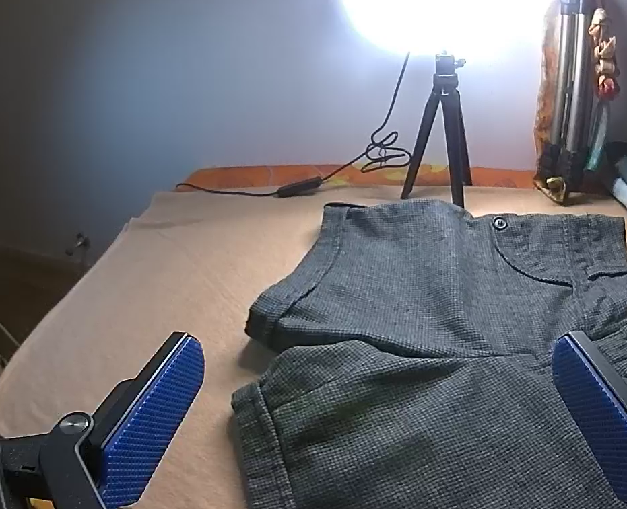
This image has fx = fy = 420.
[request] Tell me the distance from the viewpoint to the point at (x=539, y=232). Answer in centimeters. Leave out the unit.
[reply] 41.7
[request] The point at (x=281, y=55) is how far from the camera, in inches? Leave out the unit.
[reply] 24.0
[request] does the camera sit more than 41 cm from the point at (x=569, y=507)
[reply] No
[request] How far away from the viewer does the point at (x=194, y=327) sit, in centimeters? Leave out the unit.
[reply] 41.5
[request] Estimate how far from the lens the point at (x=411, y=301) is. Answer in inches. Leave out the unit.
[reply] 14.8
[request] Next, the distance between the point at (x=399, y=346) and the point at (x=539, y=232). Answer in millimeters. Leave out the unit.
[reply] 239
